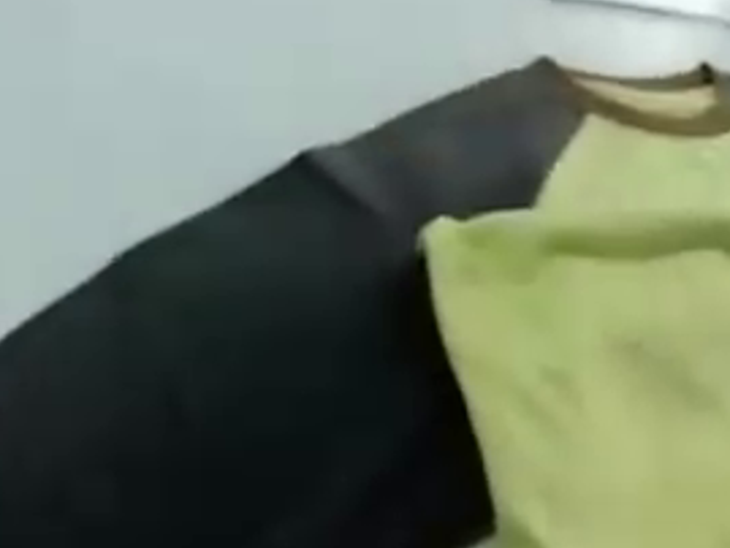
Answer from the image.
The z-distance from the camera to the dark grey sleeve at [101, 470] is 5.4 inches.
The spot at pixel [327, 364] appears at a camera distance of 6.3 inches.
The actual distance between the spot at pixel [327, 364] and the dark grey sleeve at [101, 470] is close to 2.8 inches.
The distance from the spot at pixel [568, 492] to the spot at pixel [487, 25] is 11.6 inches.
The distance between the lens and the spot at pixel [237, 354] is 6.4 inches.
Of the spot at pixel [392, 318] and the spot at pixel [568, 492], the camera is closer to the spot at pixel [568, 492].
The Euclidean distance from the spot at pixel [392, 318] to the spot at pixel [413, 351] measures 0.5 inches.
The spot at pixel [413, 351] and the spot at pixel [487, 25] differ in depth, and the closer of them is the spot at pixel [413, 351].
